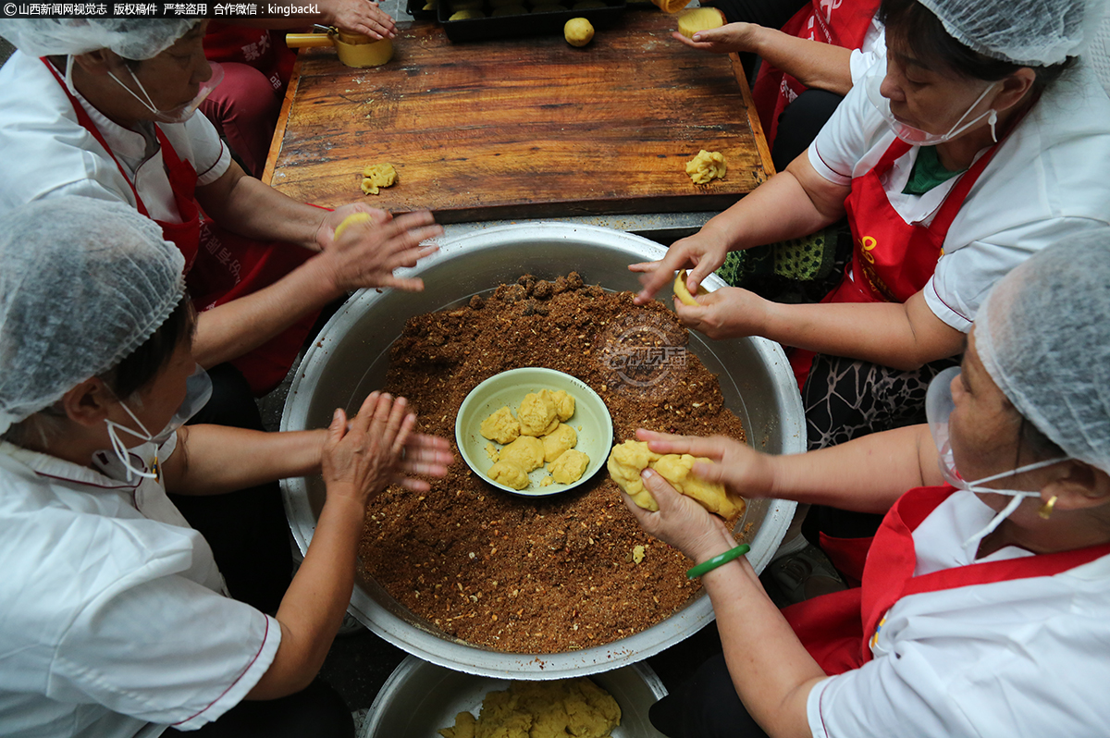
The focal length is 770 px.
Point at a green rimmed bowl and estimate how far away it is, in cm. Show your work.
Pixel: (511, 396)
Edges: (455, 418), (611, 428)
Size in pixels = √((611 − 455)² + (428 − 418)²) = 156 px
Actual size ≈ 20.4 cm
Depth = focal length × actual size ÷ size in pixels = 770 × 20.4 ÷ 156 = 100.7 cm
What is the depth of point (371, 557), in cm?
88.1
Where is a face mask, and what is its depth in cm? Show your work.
Pixel: (947, 457)
Edges: (929, 384), (1006, 517)
Size in pixels = √((1006 − 929)² + (517 − 384)²) = 154 px
Actual size ≈ 13.0 cm
Depth = focal length × actual size ÷ size in pixels = 770 × 13.0 ÷ 154 = 65.0 cm
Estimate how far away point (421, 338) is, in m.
1.017
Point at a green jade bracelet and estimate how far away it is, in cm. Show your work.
Pixel: (717, 560)
Edges: (686, 576), (750, 546)
Size in pixels = √((750 − 686)² + (576 − 546)²) = 71 px
Actual size ≈ 6.5 cm
Depth = focal length × actual size ÷ size in pixels = 770 × 6.5 ÷ 71 = 70.5 cm
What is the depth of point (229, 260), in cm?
101.5
